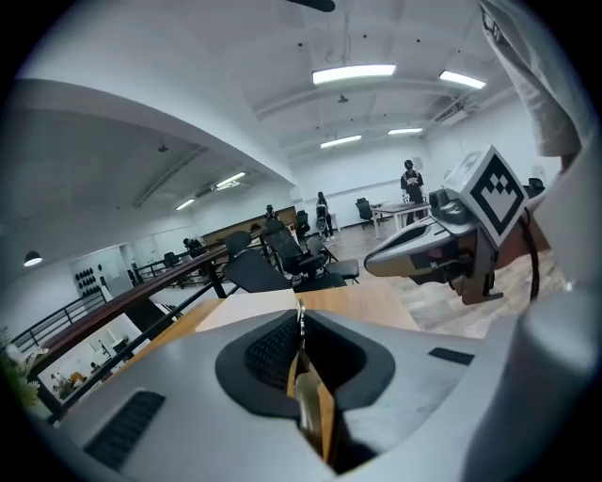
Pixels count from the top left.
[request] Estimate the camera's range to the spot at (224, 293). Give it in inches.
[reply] 41.6 inches from the camera.
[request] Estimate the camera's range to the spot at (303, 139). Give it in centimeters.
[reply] Around 403.7 centimeters.
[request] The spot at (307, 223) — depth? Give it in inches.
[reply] 210.7 inches, roughly.
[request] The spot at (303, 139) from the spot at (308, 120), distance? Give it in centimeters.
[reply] roughly 86.9 centimeters
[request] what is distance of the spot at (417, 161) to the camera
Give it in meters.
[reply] About 4.099 meters.
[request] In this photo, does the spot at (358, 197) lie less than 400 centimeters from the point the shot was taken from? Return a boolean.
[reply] False
